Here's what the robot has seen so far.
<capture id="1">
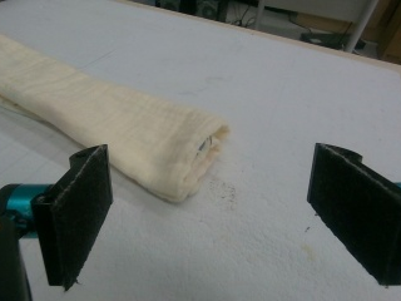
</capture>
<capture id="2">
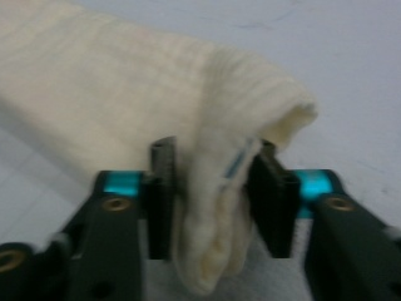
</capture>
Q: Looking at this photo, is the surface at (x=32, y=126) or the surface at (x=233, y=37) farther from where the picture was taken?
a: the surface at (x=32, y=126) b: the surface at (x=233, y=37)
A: b
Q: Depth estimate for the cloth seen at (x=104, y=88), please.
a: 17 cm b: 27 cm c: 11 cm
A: c
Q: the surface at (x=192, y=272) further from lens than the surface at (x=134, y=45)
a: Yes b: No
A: b
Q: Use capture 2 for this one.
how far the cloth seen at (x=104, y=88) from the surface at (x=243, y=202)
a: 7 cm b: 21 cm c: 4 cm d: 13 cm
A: a
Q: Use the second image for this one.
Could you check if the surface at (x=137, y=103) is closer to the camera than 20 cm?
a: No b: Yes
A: b
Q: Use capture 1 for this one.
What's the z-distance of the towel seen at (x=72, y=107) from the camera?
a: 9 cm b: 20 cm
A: b
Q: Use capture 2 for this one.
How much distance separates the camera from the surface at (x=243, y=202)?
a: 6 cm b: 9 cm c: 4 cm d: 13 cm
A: b
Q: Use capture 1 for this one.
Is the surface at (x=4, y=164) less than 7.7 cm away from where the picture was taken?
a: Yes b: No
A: b
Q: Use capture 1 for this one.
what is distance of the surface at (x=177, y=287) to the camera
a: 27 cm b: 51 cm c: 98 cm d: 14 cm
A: d
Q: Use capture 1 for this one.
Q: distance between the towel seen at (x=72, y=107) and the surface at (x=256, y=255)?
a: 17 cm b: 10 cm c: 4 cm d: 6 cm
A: a
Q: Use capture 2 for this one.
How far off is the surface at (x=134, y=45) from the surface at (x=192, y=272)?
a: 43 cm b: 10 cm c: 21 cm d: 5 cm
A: b
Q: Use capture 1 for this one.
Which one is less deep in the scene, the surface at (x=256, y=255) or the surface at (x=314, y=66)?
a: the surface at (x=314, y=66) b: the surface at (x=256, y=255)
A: b
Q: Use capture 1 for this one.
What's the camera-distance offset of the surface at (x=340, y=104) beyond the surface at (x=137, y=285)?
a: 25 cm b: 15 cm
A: b
